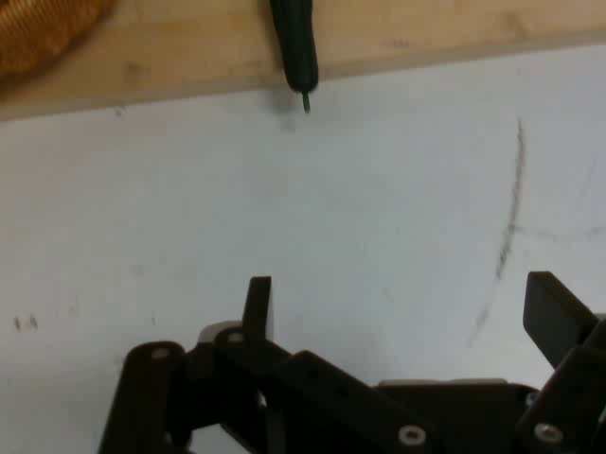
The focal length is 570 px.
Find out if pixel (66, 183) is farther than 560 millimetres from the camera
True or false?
False.
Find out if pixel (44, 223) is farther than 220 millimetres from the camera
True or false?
True.
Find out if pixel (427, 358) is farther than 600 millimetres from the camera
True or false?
False.
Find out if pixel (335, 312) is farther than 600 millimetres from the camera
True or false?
False.
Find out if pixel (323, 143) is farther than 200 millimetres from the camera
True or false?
True.
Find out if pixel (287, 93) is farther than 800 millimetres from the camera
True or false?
False.
